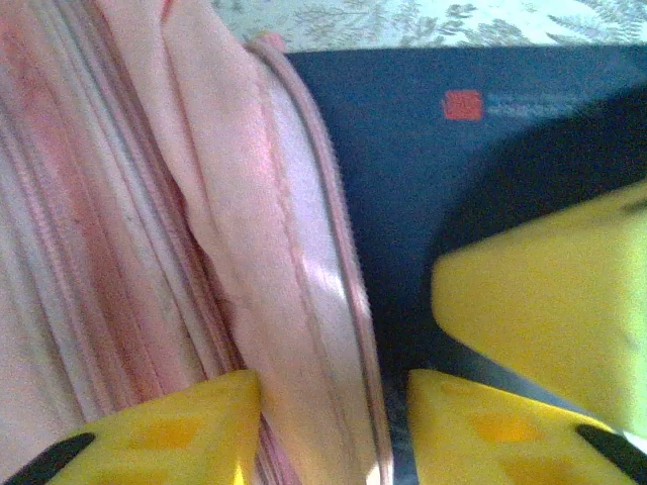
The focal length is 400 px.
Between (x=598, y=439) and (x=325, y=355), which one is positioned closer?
(x=598, y=439)

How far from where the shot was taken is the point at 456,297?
0.259ft

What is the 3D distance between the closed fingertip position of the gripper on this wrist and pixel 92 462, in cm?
5.1

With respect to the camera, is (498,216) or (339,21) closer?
(498,216)

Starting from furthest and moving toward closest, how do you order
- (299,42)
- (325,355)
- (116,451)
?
(299,42)
(325,355)
(116,451)

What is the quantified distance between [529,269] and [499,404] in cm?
2.6

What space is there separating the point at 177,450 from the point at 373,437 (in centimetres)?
4.2

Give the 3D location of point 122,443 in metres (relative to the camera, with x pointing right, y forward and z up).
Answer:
(-0.033, 0.062, -0.032)

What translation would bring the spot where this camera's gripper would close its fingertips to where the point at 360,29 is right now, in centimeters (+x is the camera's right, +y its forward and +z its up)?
(3.0, 27.6, 23.6)

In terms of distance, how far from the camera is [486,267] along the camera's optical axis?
0.07 m

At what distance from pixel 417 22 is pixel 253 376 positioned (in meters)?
0.39

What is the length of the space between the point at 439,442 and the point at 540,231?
0.134 feet

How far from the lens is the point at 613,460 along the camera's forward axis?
56 mm

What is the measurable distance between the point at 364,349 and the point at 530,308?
3.4 centimetres

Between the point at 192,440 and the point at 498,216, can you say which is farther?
the point at 498,216

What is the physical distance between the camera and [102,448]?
6.1cm

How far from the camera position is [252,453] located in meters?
0.09

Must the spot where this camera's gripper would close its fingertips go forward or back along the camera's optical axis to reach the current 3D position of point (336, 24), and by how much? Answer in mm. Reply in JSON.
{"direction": "forward", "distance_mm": 275}

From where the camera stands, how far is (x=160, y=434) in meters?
0.07

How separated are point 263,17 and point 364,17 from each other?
9.5 cm

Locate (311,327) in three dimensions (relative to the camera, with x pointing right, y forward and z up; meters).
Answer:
(-0.003, 0.082, -0.018)

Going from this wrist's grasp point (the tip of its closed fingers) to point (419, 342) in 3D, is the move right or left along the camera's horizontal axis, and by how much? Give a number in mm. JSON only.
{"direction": "right", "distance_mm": 20}

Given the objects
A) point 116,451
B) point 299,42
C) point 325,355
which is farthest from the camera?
point 299,42

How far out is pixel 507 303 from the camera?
2.71 inches

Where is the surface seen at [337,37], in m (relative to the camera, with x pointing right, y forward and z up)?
(0.010, 0.366, 0.192)

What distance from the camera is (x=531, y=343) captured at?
0.07 m

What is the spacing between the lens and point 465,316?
77 millimetres
